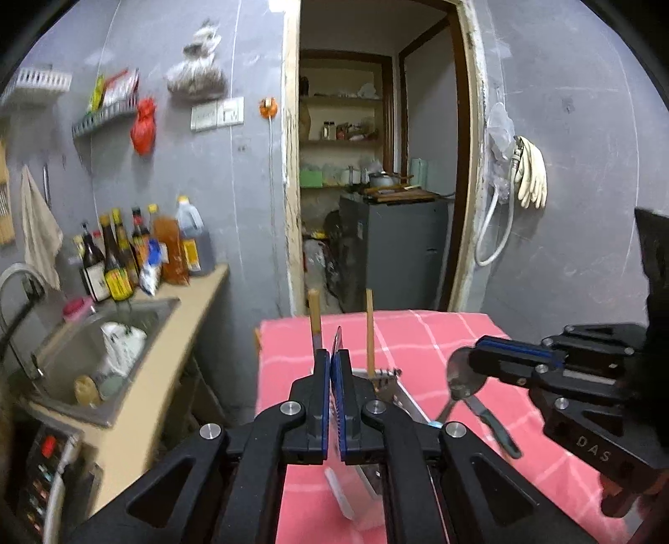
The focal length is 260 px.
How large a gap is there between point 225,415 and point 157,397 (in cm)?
91.1

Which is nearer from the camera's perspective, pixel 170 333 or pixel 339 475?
pixel 339 475

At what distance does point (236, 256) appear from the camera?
82.2 centimetres

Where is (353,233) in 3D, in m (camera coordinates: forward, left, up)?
(1.469, -0.131, 0.336)

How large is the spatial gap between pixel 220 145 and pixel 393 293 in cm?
113.6

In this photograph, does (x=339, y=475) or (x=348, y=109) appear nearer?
(x=339, y=475)

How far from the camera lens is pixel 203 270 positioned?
0.730m

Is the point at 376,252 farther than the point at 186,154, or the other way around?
the point at 376,252

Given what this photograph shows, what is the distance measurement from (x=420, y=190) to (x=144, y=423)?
1598mm

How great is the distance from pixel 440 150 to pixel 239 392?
170.8 centimetres

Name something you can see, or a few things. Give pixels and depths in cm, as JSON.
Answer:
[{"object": "knife", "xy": [494, 423], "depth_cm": 28.3}, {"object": "doorway", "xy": [376, 188], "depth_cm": 137.6}]

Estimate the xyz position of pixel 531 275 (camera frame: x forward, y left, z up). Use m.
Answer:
(0.738, -0.743, 0.058)

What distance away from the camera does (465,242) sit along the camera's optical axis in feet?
3.163

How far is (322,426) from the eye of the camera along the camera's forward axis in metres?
0.073

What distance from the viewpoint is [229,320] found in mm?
920

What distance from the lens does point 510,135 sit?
603 millimetres

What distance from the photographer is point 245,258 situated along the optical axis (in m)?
0.831

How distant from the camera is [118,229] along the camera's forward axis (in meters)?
0.604
